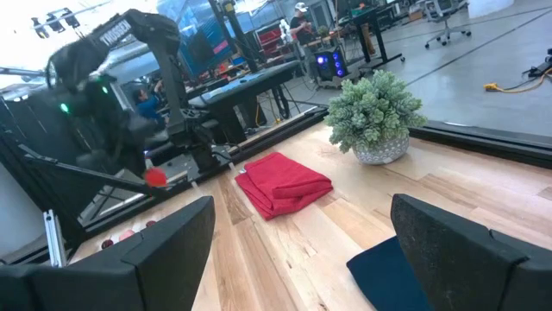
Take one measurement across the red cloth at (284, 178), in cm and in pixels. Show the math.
Physical size ≈ 12.3 cm
Edge pixels: (251, 200), (305, 166)
Apparent size = sqrt((305 - 251)^2 + (200 - 166)^2) = 64 px
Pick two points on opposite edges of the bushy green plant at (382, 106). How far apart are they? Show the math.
Physical size ≈ 13.1 cm
Edge pixels: (328, 124), (414, 97)
Apparent size = sqrt((414 - 328)^2 + (124 - 97)^2) = 90 px
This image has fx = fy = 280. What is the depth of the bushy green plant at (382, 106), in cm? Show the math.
Depth = focal length * physical size / apparent size = 280 * 13.1 / 90 = 40.8 cm
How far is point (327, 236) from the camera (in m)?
0.370
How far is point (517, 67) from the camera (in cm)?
264.8
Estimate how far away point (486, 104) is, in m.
2.255
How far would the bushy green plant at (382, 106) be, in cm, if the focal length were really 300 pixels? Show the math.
Depth = focal length * physical size / apparent size = 300 * 13.1 / 90 = 43.7 cm
